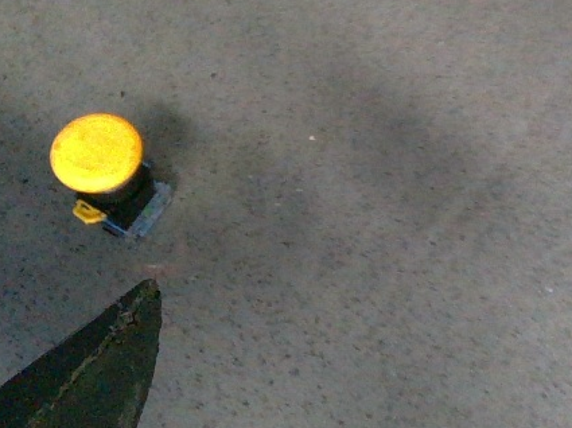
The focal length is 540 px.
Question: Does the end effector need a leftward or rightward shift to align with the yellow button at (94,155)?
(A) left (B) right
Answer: A

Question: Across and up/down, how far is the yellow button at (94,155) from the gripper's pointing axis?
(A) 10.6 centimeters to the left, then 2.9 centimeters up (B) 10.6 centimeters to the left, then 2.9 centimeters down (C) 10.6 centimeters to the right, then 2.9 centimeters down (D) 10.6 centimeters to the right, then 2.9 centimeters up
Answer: B

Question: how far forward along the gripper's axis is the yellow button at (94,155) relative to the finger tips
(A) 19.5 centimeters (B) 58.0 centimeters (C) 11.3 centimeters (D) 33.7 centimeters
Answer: C

